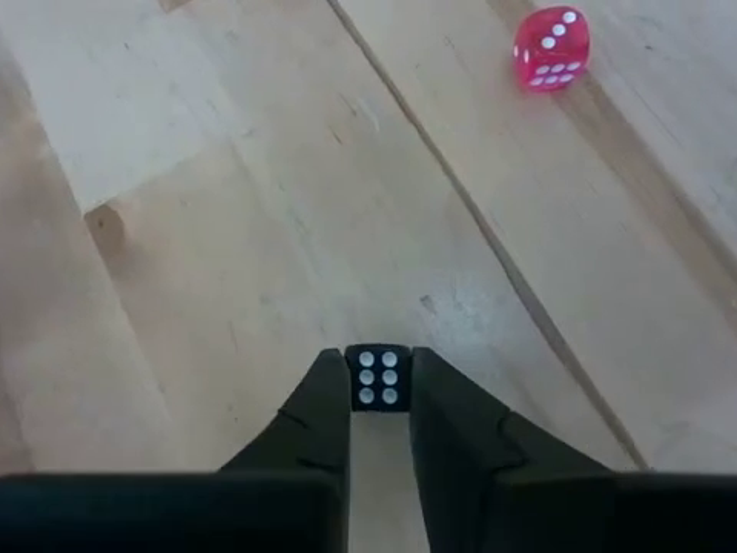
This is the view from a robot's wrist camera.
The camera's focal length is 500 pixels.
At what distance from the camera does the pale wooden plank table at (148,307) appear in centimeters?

Around 11.8 cm.

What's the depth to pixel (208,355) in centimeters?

Around 11.5 cm.

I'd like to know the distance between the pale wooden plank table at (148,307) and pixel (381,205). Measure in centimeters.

Around 6.2 cm.

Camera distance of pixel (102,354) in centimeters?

Around 11.5 cm.

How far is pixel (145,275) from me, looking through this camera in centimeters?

Around 12.0 cm.

